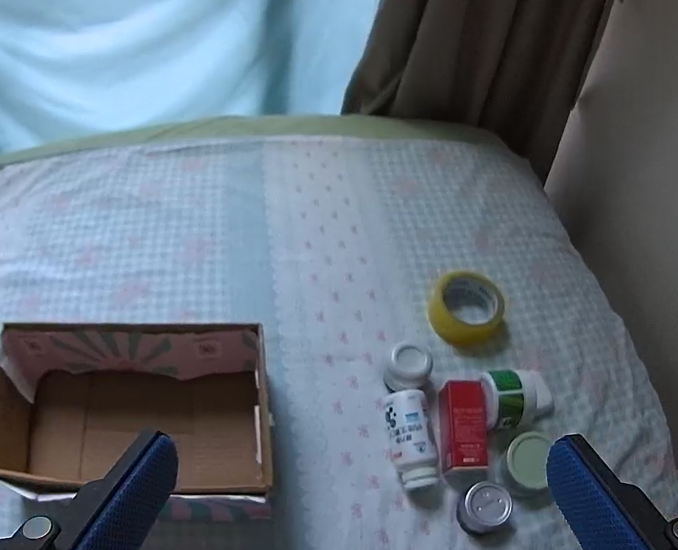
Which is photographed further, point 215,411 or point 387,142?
point 387,142

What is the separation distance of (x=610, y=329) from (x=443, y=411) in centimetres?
32.3

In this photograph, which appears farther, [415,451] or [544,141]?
[544,141]

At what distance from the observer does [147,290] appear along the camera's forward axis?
55.0 centimetres

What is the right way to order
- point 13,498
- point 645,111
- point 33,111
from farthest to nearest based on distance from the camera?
point 33,111, point 645,111, point 13,498

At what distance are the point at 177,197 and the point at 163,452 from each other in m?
0.620

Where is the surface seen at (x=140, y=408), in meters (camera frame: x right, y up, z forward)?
(-0.227, -0.147, 0.447)

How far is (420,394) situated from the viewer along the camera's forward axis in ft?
1.478

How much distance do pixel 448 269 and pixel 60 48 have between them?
97.6cm

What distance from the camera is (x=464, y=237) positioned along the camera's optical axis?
0.658m

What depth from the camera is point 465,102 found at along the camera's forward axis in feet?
2.900

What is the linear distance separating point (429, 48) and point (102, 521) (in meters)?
0.855

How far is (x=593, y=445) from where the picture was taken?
1.482 ft

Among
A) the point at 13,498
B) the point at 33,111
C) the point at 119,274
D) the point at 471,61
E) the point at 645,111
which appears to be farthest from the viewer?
the point at 33,111

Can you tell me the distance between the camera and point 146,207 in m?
0.644

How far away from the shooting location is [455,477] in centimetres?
43.5

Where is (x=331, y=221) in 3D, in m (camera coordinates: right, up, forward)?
(-0.011, 0.080, 0.653)

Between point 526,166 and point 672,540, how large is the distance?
2.911 ft

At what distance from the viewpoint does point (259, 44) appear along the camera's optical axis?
0.903 metres

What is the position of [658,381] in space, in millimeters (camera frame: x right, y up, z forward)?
(582, -183, 634)

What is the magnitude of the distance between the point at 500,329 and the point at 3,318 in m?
0.701

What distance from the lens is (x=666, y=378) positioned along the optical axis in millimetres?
615

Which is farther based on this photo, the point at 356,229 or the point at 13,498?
the point at 356,229
